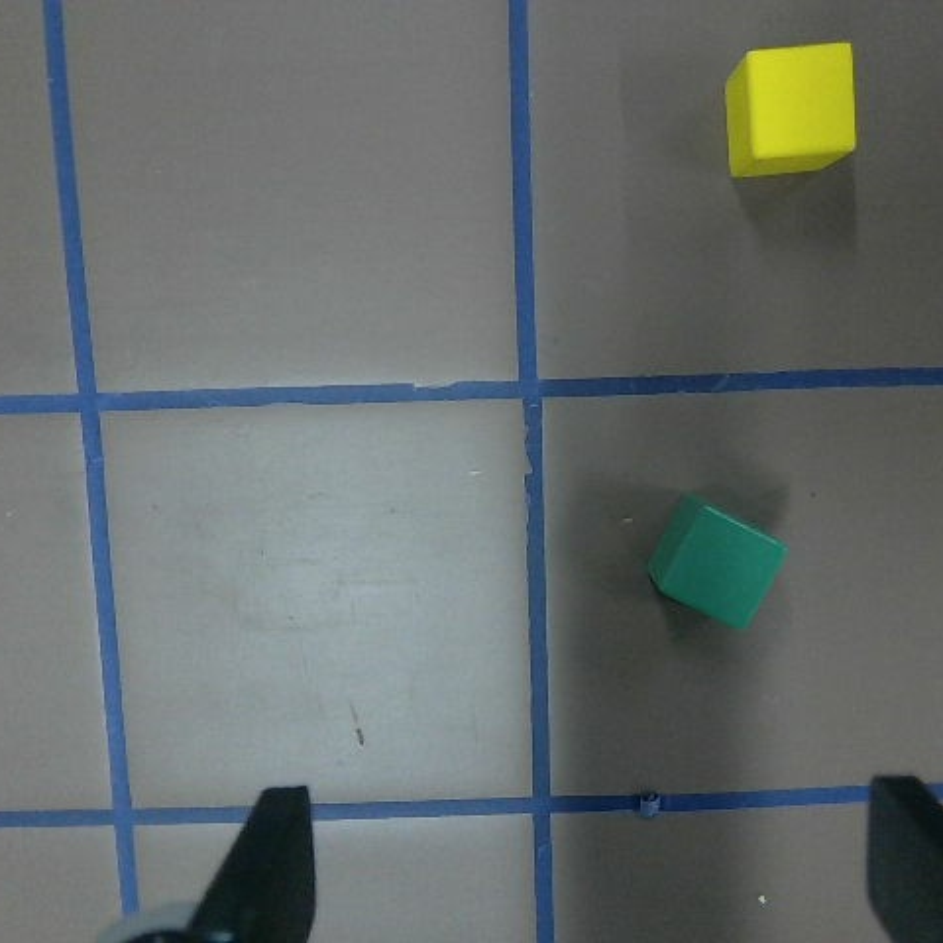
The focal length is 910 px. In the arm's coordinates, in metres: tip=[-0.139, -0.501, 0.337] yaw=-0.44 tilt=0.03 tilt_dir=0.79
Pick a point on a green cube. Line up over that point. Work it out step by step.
Green cube: at (714, 564)
Going straight down, the gripper lands at: (533, 528)
Error right in the picture ~ 0.089 m
Error up in the picture ~ -0.012 m
Picture right, in the arm's axes = (cos(yaw), sin(yaw)) = (cos(-0.44), sin(-0.44)) = (0.905, -0.426)
Picture up, in the arm's axes = (-sin(yaw), cos(yaw)) = (0.426, 0.905)
Move = error right * picture right + error up * picture up = 0.089 * (0.905, -0.426) + (-0.012) * (0.426, 0.905) = (0.075, -0.049) m
Target = tip + move = (-0.139, -0.501) + (0.075, -0.049) = (-0.064, -0.550) m
Length of the move = sqrt(0.075**2 + (-0.049)**2) = 0.090 m
Already lined up (within 0.02 m)? 0.090 >= 0.02, so no
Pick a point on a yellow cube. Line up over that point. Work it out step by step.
Yellow cube: at (788, 97)
Going straight down, the gripper lands at: (533, 528)
Error right in the picture ~ 0.124 m
Error up in the picture ~ 0.210 m
Picture right, in the arm's axes = (cos(yaw), sin(yaw)) = (cos(-0.44), sin(-0.44)) = (0.905, -0.426)
Picture up, in the arm's axes = (-sin(yaw), cos(yaw)) = (0.426, 0.905)
Move = error right * picture right + error up * picture up = 0.124 * (0.905, -0.426) + 0.210 * (0.426, 0.905) = (0.202, 0.137) m
Target = tip + move = (-0.139, -0.501) + (0.202, 0.137) = (0.063, -0.364) m
Length of the move = sqrt(0.202**2 + 0.137**2) = 0.244 m
Already lined up (within 0.02 m)? 0.244 >= 0.02, so no
